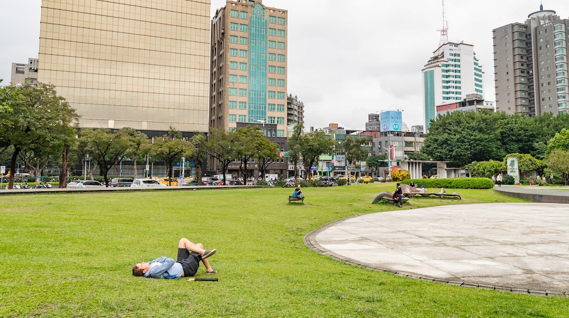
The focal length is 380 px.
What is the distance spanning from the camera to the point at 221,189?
37.5 m

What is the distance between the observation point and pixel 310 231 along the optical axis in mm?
14079

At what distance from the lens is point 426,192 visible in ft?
98.8

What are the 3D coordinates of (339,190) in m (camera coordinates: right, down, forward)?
(5.27, 3.07, 35.86)

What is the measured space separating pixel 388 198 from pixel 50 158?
74.9 meters

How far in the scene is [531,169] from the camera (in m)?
54.4

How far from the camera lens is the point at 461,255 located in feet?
31.0

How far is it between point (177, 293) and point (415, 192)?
27.1 meters

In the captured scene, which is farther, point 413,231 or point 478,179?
point 478,179

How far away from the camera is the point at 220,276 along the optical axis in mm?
6978

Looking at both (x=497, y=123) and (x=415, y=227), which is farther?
(x=497, y=123)

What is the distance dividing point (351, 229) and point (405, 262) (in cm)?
565

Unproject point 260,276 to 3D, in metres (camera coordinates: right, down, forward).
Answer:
(-0.45, 2.18, 7.00)

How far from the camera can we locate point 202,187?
40083 mm

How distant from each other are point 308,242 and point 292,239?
2.06 ft

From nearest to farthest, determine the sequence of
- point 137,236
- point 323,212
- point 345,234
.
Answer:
point 137,236 → point 345,234 → point 323,212

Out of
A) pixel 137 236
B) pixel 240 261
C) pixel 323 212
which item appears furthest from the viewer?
pixel 323 212

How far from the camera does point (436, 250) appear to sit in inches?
401

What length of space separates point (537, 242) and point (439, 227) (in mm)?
3809

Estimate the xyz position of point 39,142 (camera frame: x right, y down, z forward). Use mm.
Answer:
(-20106, -1381, 31555)

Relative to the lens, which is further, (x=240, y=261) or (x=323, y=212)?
(x=323, y=212)

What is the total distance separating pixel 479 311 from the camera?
17.6 ft

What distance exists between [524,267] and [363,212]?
12.8 metres
